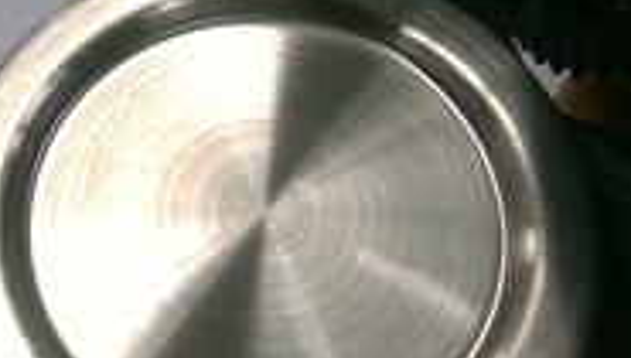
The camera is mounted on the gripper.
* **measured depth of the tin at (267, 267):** 8cm
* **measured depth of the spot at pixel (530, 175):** 9cm
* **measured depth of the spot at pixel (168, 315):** 8cm
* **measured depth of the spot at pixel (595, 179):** 9cm
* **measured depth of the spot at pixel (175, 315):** 8cm
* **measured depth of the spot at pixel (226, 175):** 8cm
